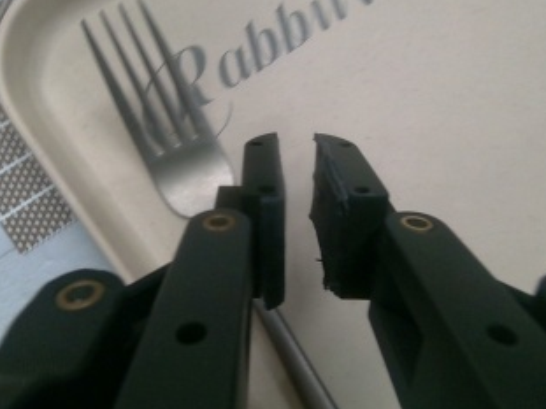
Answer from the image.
Input: Find the distance between pixel x=225, y=99 and the camera. No need to be exact. Don't use digits.
Output: thirteen centimetres
Input: Out of pixel x=408, y=395 and the fork at x=162, y=132, which is closer in?
Output: pixel x=408, y=395
Input: Camera distance of pixel x=415, y=143? No need to be exact. Don't use digits.
Output: thirteen centimetres
Input: Tell me how far into the scene pixel x=246, y=102 sits, measured from the camera. No need to be exact. Don't use digits.
Output: thirteen centimetres
